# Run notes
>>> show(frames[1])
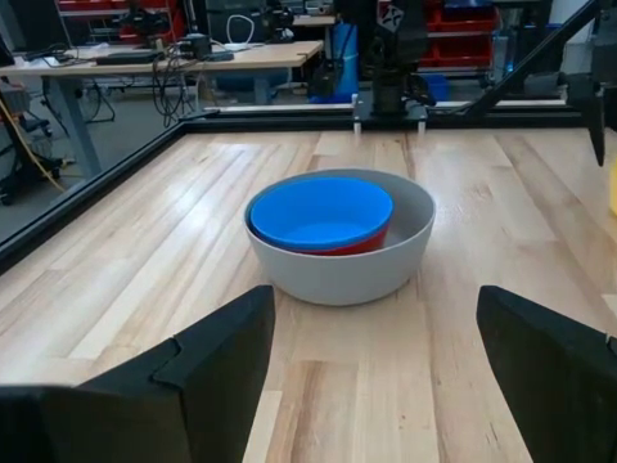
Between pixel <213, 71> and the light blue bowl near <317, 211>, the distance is 1921 millimeters.
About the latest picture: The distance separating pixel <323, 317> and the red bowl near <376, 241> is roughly 74 millimeters.
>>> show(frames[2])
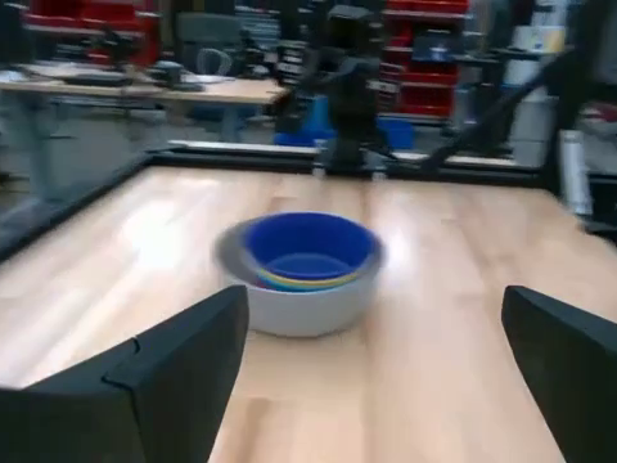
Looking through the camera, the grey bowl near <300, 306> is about 333 millimeters away.
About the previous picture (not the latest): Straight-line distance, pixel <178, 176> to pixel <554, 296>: 491 millimeters.
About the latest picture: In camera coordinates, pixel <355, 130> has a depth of 730 millimeters.
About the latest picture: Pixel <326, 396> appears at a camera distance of 311 millimeters.
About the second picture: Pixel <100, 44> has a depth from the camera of 2786 millimeters.
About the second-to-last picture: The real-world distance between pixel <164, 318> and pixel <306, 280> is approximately 120 millimeters.
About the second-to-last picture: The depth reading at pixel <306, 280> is 319 millimeters.
